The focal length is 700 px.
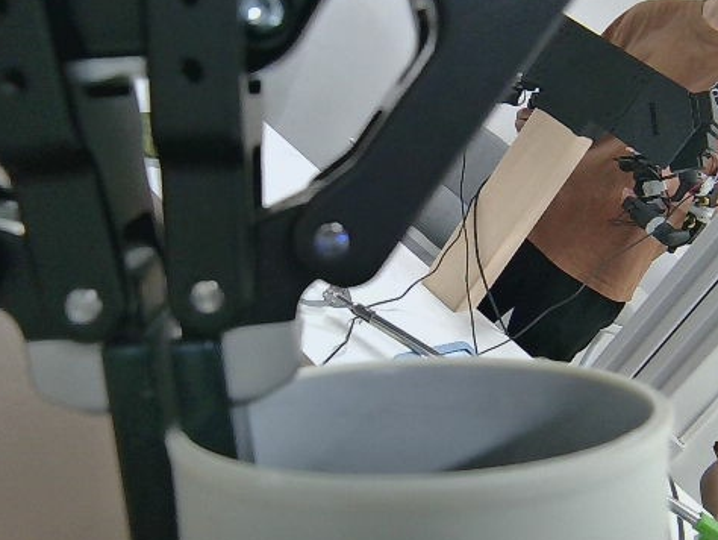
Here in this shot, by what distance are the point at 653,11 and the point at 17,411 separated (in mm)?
1573

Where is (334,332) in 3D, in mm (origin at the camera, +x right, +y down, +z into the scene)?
(-37, 94, 1049)

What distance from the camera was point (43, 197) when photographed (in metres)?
0.112

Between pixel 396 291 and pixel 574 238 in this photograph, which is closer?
pixel 396 291

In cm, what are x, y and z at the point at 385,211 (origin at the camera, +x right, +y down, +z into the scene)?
(0.4, -0.9, 11.2)

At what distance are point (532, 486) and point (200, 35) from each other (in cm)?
7.9

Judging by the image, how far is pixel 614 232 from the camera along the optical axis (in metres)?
1.536

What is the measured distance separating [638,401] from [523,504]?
0.053 meters

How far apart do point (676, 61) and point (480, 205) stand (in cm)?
62.3

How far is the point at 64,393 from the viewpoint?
0.123 metres

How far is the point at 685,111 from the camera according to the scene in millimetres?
1078

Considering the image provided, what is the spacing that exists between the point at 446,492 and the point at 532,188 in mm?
1200

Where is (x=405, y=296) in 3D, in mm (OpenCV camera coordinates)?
(85, 49, 1278)

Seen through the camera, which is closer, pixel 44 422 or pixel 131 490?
pixel 131 490

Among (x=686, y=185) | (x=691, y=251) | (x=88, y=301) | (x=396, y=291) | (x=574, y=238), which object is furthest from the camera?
(x=574, y=238)

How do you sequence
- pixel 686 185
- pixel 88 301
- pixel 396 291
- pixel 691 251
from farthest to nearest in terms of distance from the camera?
pixel 396 291 → pixel 686 185 → pixel 691 251 → pixel 88 301

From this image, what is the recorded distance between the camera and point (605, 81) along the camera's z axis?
3.765 feet

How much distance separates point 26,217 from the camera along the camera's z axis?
0.370 feet

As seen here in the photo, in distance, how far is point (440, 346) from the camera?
3.655 ft

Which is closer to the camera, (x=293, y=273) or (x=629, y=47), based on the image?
(x=293, y=273)

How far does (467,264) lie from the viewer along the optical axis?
4.290ft

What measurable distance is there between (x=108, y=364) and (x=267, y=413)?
43mm

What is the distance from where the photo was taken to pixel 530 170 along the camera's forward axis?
124.0 cm
